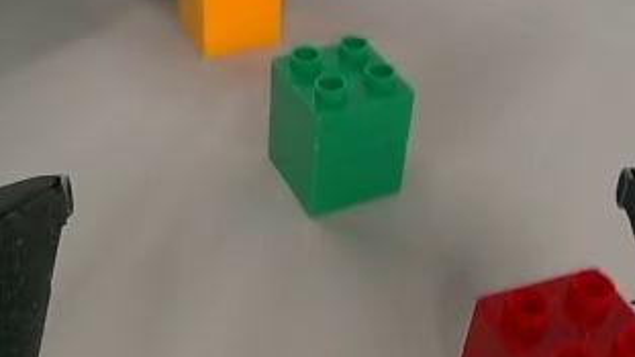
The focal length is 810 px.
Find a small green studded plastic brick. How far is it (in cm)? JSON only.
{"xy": [339, 105], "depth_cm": 22.2}
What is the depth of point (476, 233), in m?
0.239
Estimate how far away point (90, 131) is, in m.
0.267
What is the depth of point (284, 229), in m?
0.236
